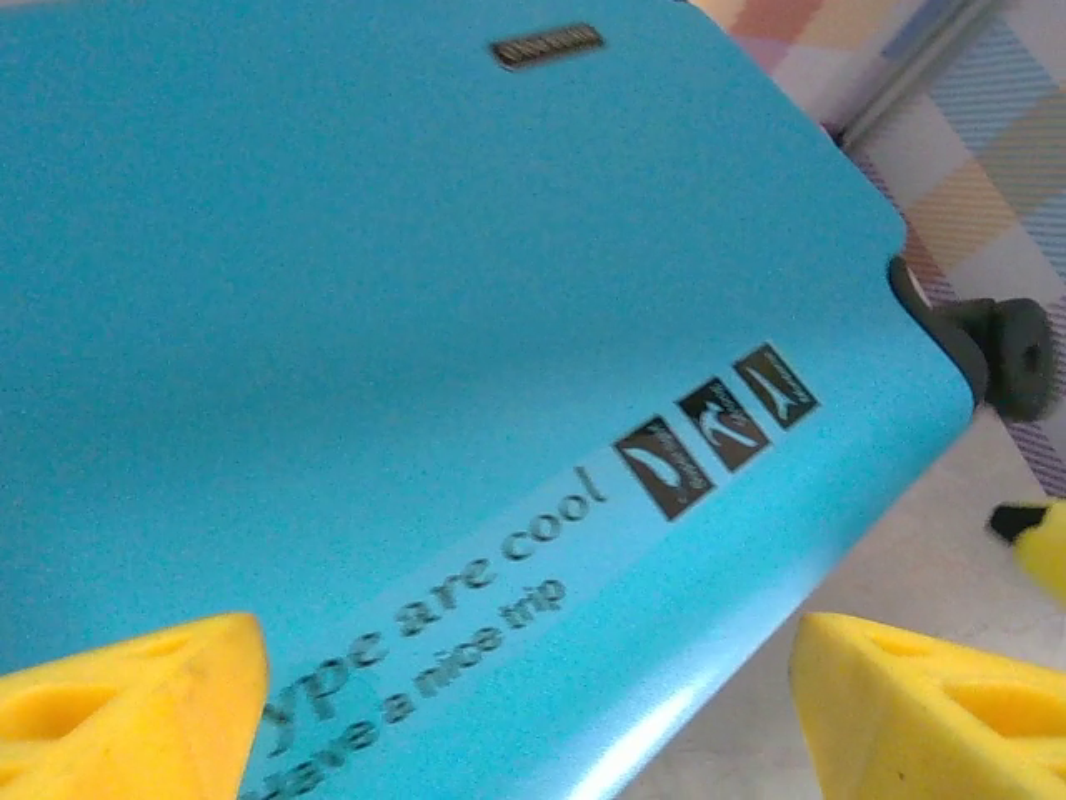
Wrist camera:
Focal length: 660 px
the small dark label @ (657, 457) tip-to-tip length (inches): 1
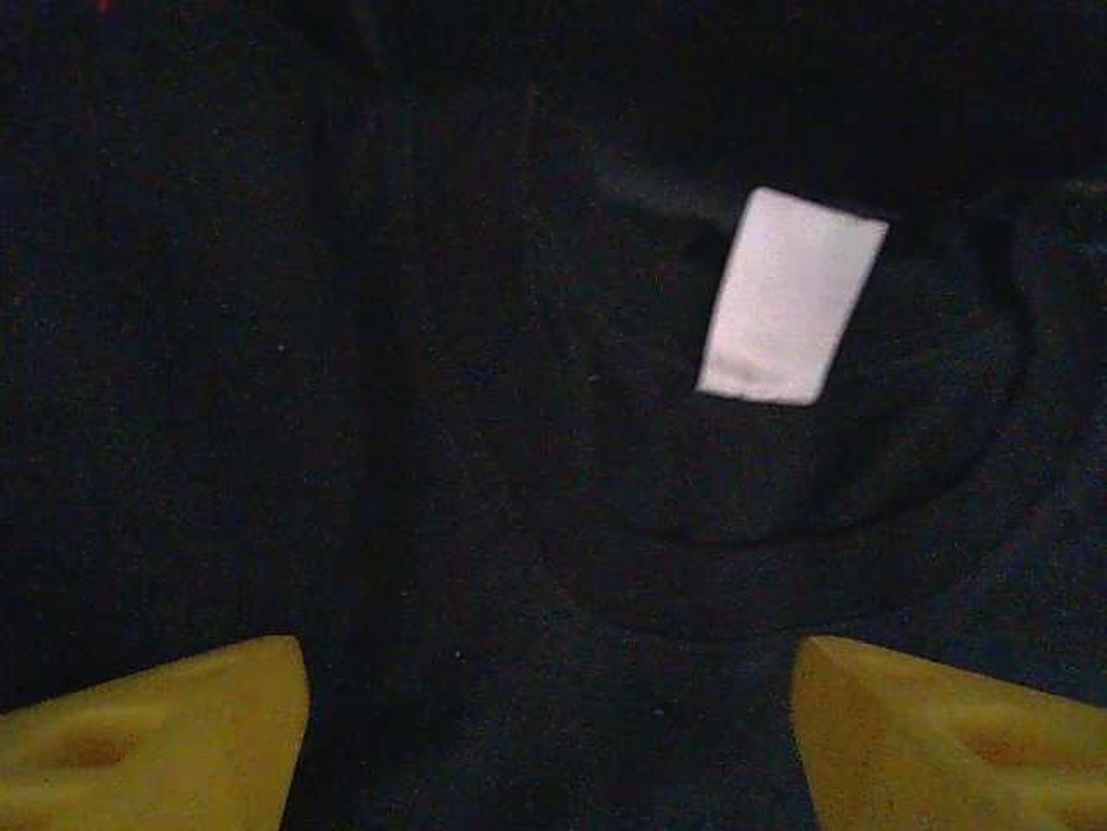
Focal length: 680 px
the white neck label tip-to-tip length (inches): 2
